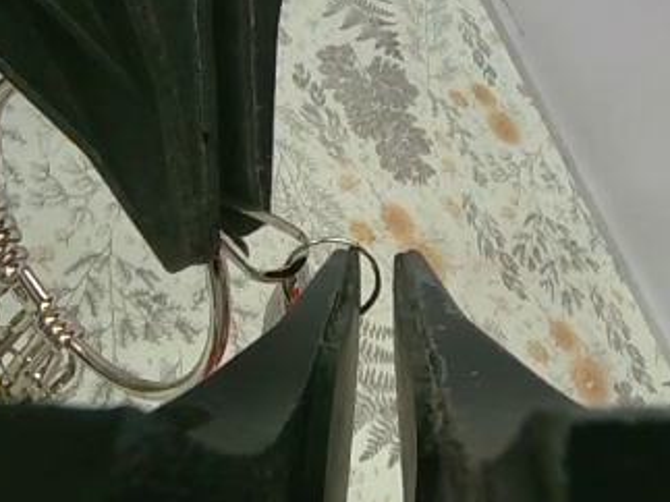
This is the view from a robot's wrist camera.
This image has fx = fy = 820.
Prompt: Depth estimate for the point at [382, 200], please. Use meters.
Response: Around 0.654 m

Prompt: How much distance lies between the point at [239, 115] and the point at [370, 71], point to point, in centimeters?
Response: Around 60.2 cm

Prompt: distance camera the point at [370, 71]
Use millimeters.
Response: Around 729 mm

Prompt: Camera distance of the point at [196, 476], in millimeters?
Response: Around 41 mm

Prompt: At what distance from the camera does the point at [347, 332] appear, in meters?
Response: Around 0.110 m

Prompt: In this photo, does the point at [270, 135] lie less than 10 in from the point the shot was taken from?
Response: Yes

